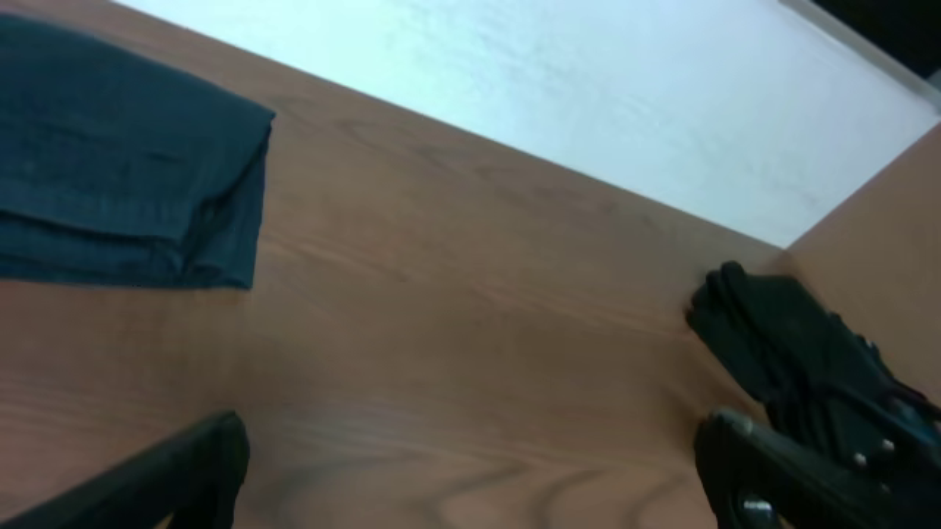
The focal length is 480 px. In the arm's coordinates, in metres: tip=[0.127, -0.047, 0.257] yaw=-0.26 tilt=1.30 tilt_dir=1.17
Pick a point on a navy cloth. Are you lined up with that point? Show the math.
Navy cloth: at (136, 144)
Spot straight below the gripper: below the image
Offset right in the image ≈ -0.203 m
Offset up in the image ≈ 0.309 m
Image right, in the arm's axes = (cos(yaw), sin(yaw)) = (cos(-0.26), sin(-0.26)) = (0.966, -0.257)
Image up, in the arm's axes = (-sin(yaw), cos(yaw)) = (0.257, 0.966)
Move = offset right · image right + offset up · image up = -0.203 · (0.966, -0.257) + 0.309 · (0.257, 0.966) = (-0.117, 0.351) m
New position = tip + move = (0.127, -0.047) + (-0.117, 0.351) = (0.010, 0.304) m
Length of the move = √((-0.117)² + 0.351²) = 0.370 m
Lined up (within 0.02 m)? 0.370 ≥ 0.02, so no
